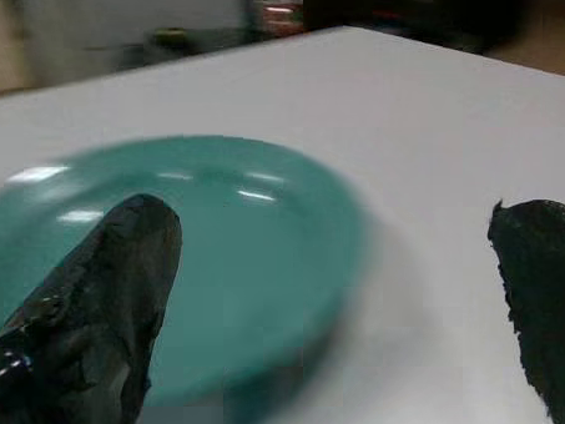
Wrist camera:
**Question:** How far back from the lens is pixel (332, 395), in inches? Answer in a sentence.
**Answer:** The distance between the lens and pixel (332, 395) is 8.6 inches.

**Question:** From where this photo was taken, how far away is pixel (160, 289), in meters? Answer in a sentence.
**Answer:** Pixel (160, 289) lies at roughly 0.091 meters from the camera.

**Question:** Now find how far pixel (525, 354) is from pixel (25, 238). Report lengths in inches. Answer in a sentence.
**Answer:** The Euclidean distance from pixel (25, 238) to pixel (525, 354) measures 10.5 inches.

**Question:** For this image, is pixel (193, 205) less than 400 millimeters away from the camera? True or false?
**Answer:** true

